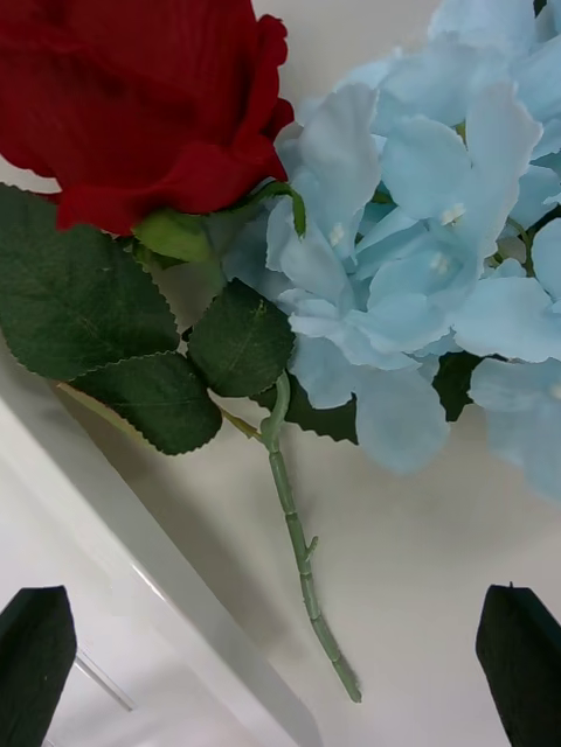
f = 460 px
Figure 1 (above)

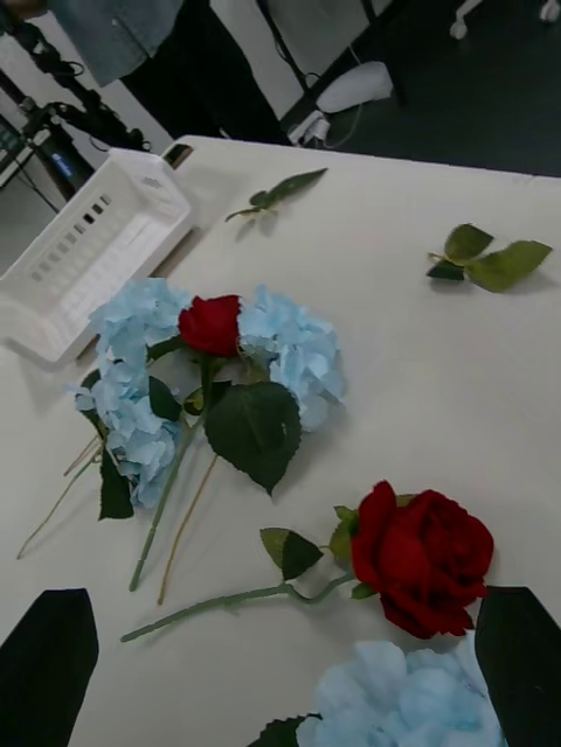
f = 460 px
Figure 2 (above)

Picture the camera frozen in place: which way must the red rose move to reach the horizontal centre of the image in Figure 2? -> left
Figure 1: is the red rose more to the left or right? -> left
